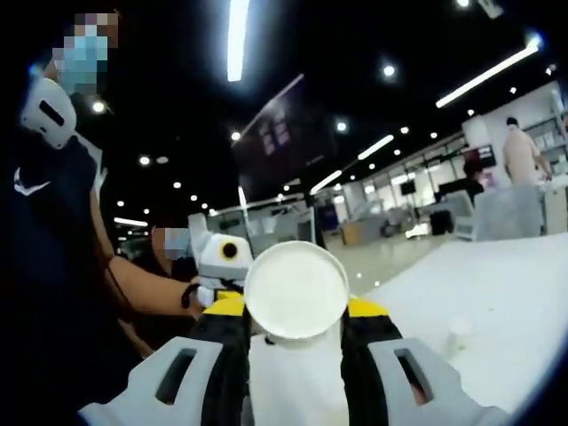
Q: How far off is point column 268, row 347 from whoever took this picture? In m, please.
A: 0.47
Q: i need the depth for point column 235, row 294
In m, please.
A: 0.24
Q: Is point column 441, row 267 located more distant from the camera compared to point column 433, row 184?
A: No.
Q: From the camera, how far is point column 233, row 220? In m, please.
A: 6.52
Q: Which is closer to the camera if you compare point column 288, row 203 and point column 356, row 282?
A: point column 356, row 282
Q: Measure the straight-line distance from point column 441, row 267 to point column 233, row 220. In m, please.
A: 6.52
